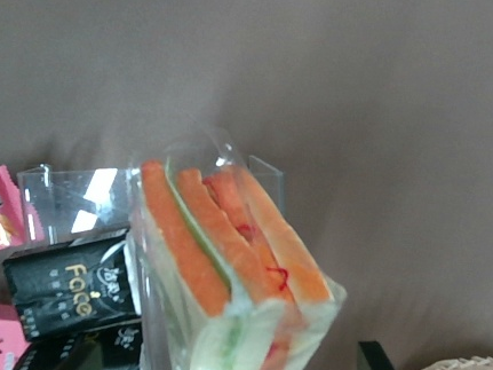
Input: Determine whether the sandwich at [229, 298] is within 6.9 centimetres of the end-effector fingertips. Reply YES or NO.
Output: YES
